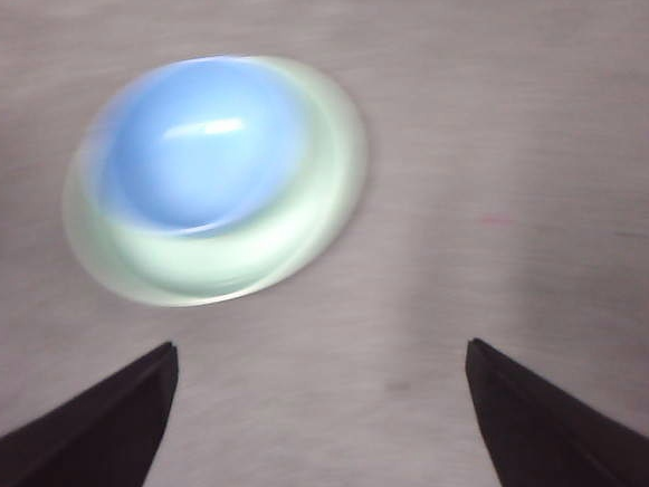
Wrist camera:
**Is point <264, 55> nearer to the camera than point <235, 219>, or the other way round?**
point <235, 219>

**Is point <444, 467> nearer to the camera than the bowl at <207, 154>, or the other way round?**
point <444, 467>

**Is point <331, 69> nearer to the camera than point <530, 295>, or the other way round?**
point <530, 295>

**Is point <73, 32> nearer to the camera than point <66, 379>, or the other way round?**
point <66, 379>

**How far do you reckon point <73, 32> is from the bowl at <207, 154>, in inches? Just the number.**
7.7

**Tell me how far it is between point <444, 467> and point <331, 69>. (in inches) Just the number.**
12.2

